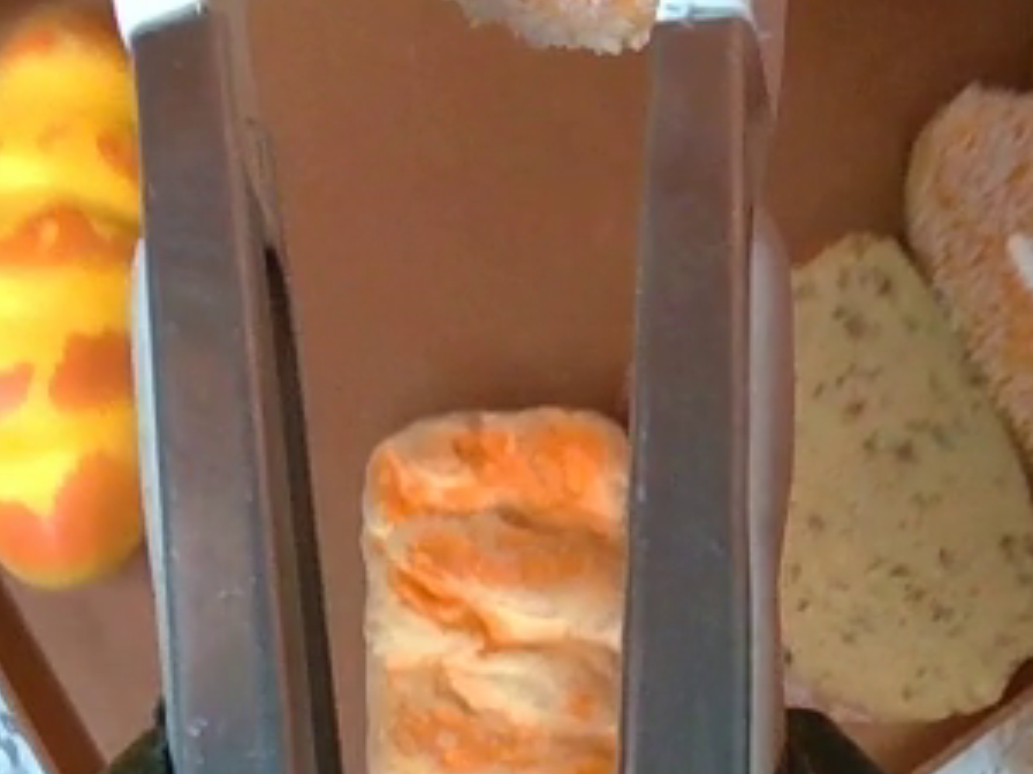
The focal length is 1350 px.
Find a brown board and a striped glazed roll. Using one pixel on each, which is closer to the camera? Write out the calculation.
Brown board: pixel (461, 167), depth ≈ 32.9 cm
Striped glazed roll: pixel (15, 250), depth ≈ 27.1 cm
Comparison: 27.1 < 32.9
Closer to the camera: striped glazed roll
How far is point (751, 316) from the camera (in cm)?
8.6
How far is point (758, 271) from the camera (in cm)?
8.8
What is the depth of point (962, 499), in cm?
30.8
